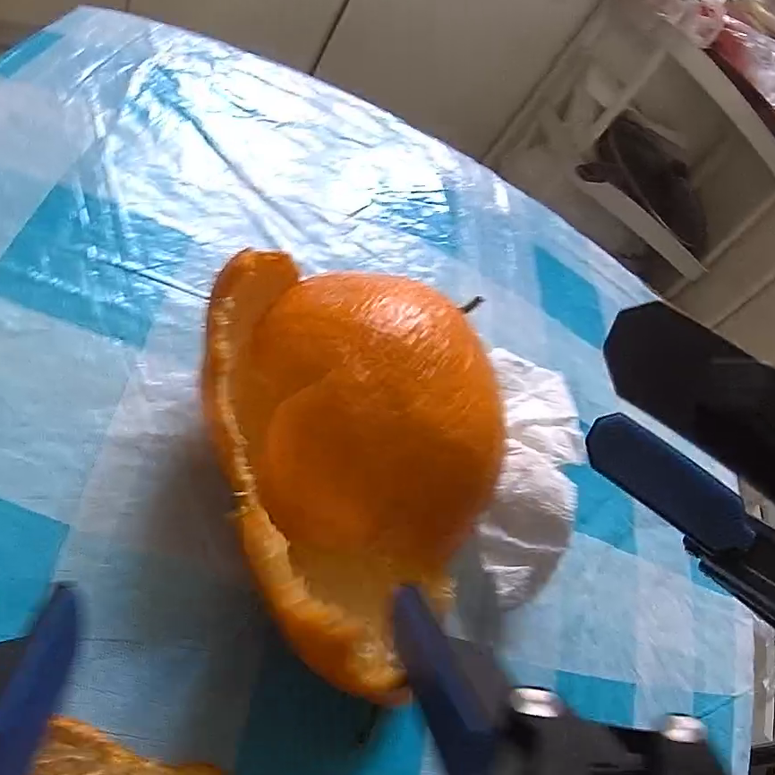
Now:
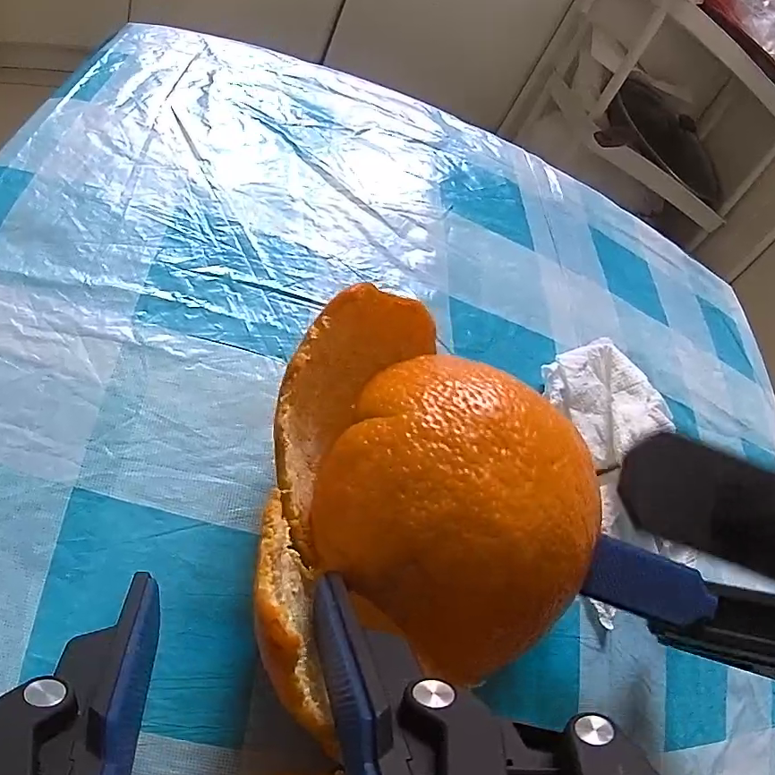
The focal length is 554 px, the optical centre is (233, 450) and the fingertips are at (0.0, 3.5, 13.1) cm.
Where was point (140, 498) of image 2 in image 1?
out of view
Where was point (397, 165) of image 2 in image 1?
[314, 158]
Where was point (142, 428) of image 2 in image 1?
out of view
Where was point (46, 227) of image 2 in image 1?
out of view
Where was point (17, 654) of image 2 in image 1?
out of view
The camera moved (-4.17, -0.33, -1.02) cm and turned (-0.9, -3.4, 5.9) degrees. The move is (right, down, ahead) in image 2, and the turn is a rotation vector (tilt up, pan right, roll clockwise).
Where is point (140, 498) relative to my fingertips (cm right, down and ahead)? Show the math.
In image 1: out of view, so can't triangulate
Estimated depth ~ 14.1 cm
Right of the camera = (x - centre x) * depth / focal length = (140 - 233) * 14.1 / 554 = -2.4 cm
Down from the camera = (y - centre y) * depth / focal length = (498 - 450) * 14.1 / 554 = 1.2 cm
From the fingertips = (right, down, depth) - fingertips = (-2.4, 1.2, 14.1) - (0.0, 3.5, 13.1) = (-2.4, -2.3, 1.0) cm
Between the fingers? no
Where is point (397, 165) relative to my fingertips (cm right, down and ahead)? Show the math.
In image 1: (314, 158)
Lens distortion: too large to triangulate
Estimated depth ~ 23.1 cm
Right of the camera ~ 7.9 cm
Down from the camera ~ -13.6 cm
From the fingertips = (right, down, depth) - fingertips = (7.9, -13.6, 23.1) - (0.0, 3.5, 13.1) = (7.9, -17.1, 10.0) cm
Between the fingers? no
